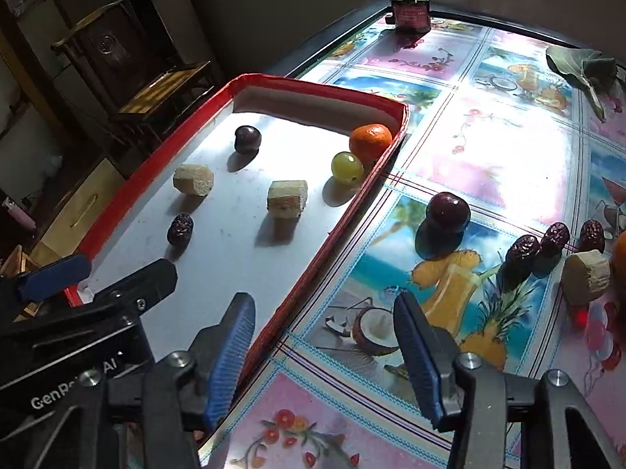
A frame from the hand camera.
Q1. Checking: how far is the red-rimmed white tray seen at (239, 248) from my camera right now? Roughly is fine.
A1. In camera coordinates, the red-rimmed white tray seen at (239, 248) has a depth of 0.23 meters.

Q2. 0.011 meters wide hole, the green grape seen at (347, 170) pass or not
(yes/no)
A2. No

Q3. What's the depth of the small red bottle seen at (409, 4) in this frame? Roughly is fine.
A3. The depth of the small red bottle seen at (409, 4) is 0.36 meters.

